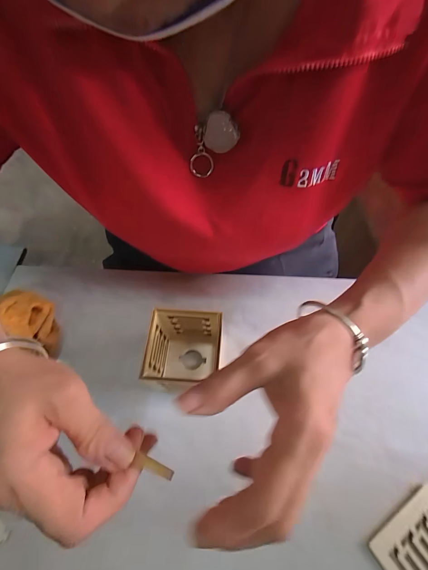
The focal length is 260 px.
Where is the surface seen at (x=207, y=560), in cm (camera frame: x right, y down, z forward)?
(-0.6, 25.8, 24.5)

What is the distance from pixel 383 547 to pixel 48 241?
1.516 meters

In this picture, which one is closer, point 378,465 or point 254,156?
point 254,156

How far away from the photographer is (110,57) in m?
0.165

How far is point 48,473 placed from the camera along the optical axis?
12.8cm

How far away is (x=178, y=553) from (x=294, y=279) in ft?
1.017

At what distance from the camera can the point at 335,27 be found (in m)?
0.140

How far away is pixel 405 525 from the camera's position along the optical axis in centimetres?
23.3

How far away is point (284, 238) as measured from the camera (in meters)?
0.260

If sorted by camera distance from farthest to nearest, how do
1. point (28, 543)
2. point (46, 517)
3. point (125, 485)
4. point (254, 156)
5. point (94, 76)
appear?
1. point (28, 543)
2. point (254, 156)
3. point (94, 76)
4. point (125, 485)
5. point (46, 517)

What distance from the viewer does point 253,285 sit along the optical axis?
0.349m

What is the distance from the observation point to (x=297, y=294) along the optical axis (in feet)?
1.110

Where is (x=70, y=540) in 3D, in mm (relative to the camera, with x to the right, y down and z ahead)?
(-66, 119, 121)

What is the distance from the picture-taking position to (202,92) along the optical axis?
18.3 centimetres

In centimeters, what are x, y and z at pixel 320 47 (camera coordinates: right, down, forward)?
(6.0, -13.3, 14.7)

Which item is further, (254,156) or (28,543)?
(28,543)

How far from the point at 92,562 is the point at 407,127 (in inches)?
17.53

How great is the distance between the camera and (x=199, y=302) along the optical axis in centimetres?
34.8

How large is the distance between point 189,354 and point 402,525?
0.820 ft

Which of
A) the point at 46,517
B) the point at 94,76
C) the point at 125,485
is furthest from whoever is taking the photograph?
the point at 94,76

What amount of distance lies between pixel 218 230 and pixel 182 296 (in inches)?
5.21

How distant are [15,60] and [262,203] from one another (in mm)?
189

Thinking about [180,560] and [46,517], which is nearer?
[46,517]
